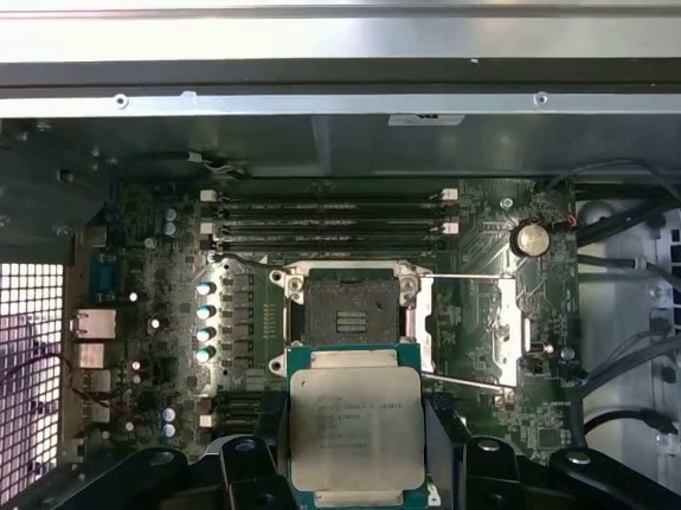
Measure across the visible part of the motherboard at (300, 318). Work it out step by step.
Physical size: about 30.0 cm
Endpoints: (76, 317), (578, 320)
Size in pixels = sqrt((578 - 76)^2 + (320 - 317)^2) = 502 px
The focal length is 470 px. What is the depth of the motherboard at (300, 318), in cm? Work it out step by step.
Depth = focal length * physical size / size in pixels = 470 * 30.0 / 502 = 28.1 cm
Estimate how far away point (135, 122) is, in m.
0.197
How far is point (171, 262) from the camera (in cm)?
30.0
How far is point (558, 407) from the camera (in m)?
0.288
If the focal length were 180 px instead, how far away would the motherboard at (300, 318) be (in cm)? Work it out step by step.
Depth = focal length * physical size / size in pixels = 180 * 30.0 / 502 = 10.8 cm
